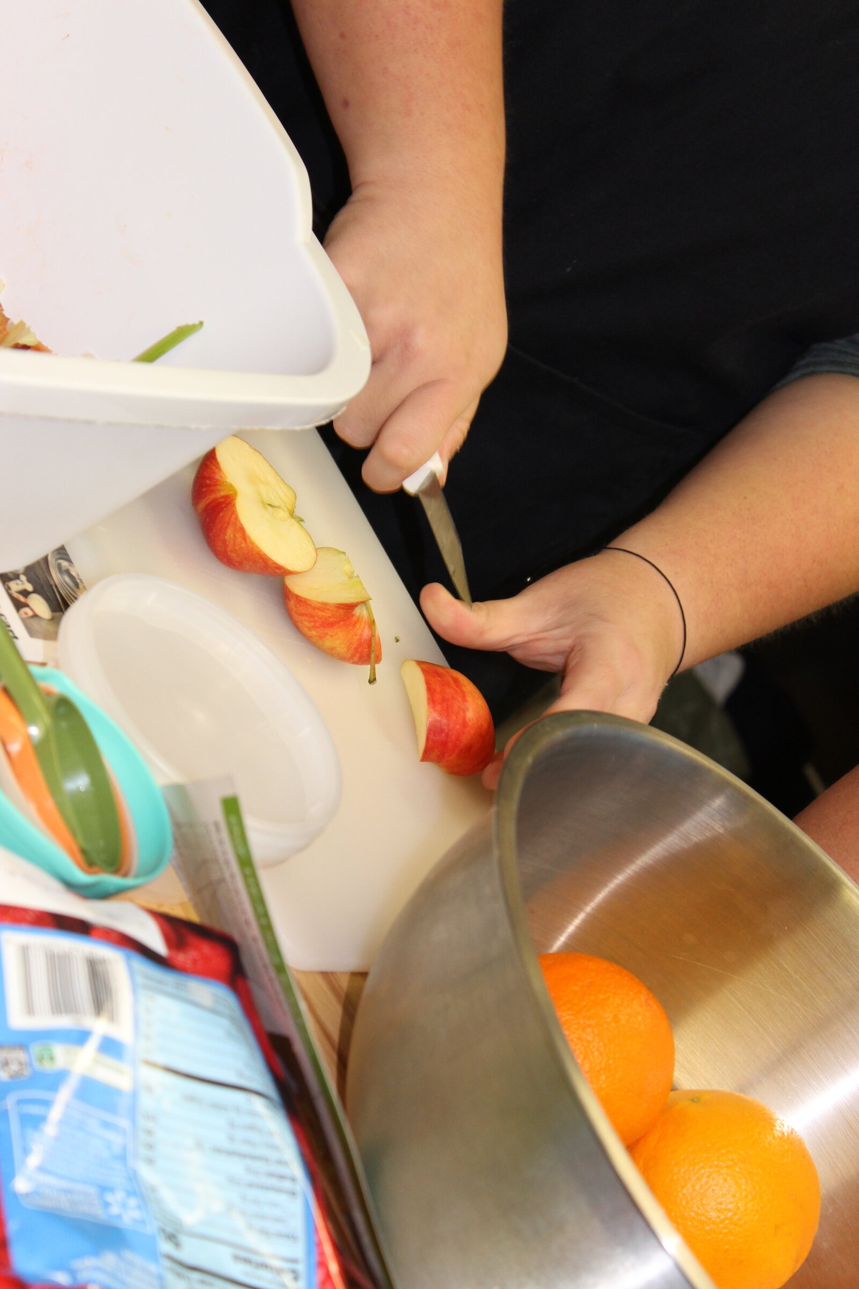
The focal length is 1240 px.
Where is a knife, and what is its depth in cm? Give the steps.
Pixel: (441, 521)
Edge pixels: (421, 465), (469, 607)
Size in pixels = sqrt((469 - 421)**2 + (607 - 465)**2) = 150 px
Physical size ~ 7.7 cm
Depth = focal length * physical size / size in pixels = 1240 * 7.7 / 150 = 63.7 cm
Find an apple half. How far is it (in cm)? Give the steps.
Pixel: (334, 610)
Edge pixels: (311, 569), (375, 682)
Size in pixels = sqrt((375 - 311)**2 + (682 - 569)**2) = 130 px
Physical size ~ 6.4 cm
Depth = focal length * physical size / size in pixels = 1240 * 6.4 / 130 = 61.0 cm
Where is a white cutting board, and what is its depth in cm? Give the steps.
Pixel: (357, 713)
Edge pixels: (245, 435), (395, 914)
Size in pixels = sqrt((395 - 245)**2 + (914 - 435)**2) = 502 px
Physical size ~ 24.3 cm
Depth = focal length * physical size / size in pixels = 1240 * 24.3 / 502 = 60.0 cm
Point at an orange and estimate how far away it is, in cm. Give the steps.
Pixel: (613, 1036)
Edge pixels: (573, 954), (652, 1122)
Size in pixels = sqrt((652 - 573)**2 + (1122 - 954)**2) = 186 px
Physical size ~ 6.4 cm
Depth = focal length * physical size / size in pixels = 1240 * 6.4 / 186 = 42.7 cm
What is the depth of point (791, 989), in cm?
48.8
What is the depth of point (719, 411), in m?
0.835
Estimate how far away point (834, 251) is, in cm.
74.5
